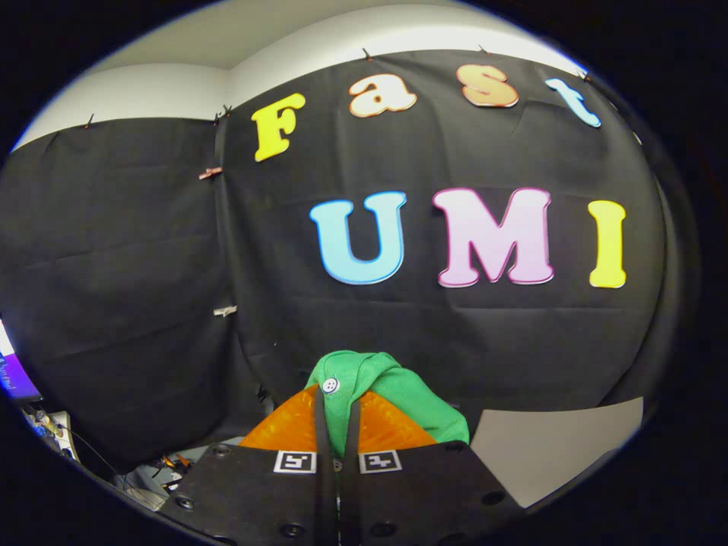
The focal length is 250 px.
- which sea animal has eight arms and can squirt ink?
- An octopus has eight arms and can squirt ink.
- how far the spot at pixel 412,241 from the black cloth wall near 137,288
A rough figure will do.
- approx. 103 centimetres
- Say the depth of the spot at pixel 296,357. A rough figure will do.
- approx. 98 centimetres
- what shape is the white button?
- The white button is round.
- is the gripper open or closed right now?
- It's closed, with green fabric pinched between the fingers.
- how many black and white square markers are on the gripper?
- Two markers.
